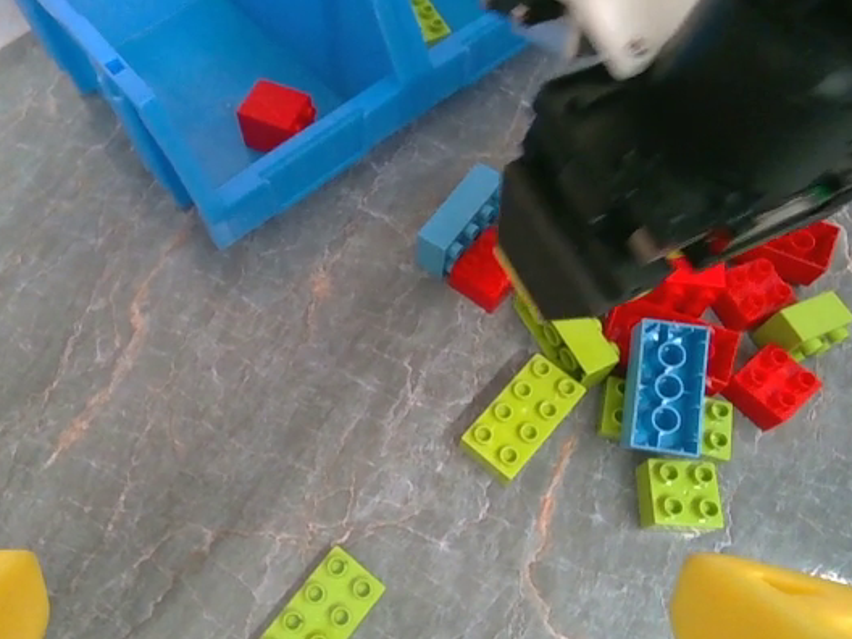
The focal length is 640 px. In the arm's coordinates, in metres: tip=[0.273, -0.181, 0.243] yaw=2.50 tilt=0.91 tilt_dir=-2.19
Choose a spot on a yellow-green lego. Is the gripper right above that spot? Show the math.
Yellow-green lego: pixel (333, 602)
Spot straight below the gripper: (377, 633)
Gap right in the picture ≈ -0.020 m
Gap up in the picture ≈ 0.014 m
Picture right, in the arm's axes = (cos(yaw), sin(yaw)) = (cos(2.50), sin(2.50)) = (-0.801, 0.598)
Picture up, in the arm's axes = (-sin(yaw), cos(yaw)) = (-0.598, -0.801)
Move = gap right * picture right + gap up * picture up = -0.020 * (-0.801, 0.598) + 0.014 * (-0.598, -0.801) = (0.008, -0.023) m
Target = tip + move = (0.273, -0.181) + (0.008, -0.023) = (0.281, -0.204) m
Distance to move = sqrt(0.008^2 + (-0.023)^2) = 0.024 m
Lined up (within 0.02 m)? 0.024 >= 0.02, so no
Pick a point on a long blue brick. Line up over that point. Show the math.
Long blue brick: pixel (470, 208)
Spot straight below the gripper: (377, 633)
Gap right in the picture ≈ 0.059 m
Gap up in the picture ≈ 0.221 m
Picture right, in the arm's axes = (cos(yaw), sin(yaw)) = (cos(2.50), sin(2.50)) = (-0.801, 0.598)
Picture up, in the arm's axes = (-sin(yaw), cos(yaw)) = (-0.598, -0.801)
Move = gap right * picture right + gap up * picture up = 0.059 * (-0.801, 0.598) + 0.221 * (-0.598, -0.801) = (-0.179, -0.142) m
Target = tip + move = (0.273, -0.181) + (-0.179, -0.142) = (0.094, -0.323) m
Distance to move = sqrt((-0.179)^2 + (-0.142)^2) = 0.228 m
Already lined up (within 0.02 m)? 0.228 >= 0.02, so no
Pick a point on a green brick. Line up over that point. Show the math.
Green brick: pixel (676, 491)
Spot straight below the gripper: (377, 633)
Gap right in the picture ≈ 0.145 m
Gap up in the picture ≈ 0.061 m
Picture right, in the arm's axes = (cos(yaw), sin(yaw)) = (cos(2.50), sin(2.50)) = (-0.801, 0.598)
Picture up, in the arm's axes = (-sin(yaw), cos(yaw)) = (-0.598, -0.801)
Move = gap right * picture right + gap up * picture up = 0.145 * (-0.801, 0.598) + 0.061 * (-0.598, -0.801) = (-0.153, 0.038) m
Target = tip + move = (0.273, -0.181) + (-0.153, 0.038) = (0.120, -0.143) m
Distance to move = sqrt((-0.153)^2 + 0.038^2) = 0.158 m
Already lined up (within 0.02 m)? 0.158 >= 0.02, so no
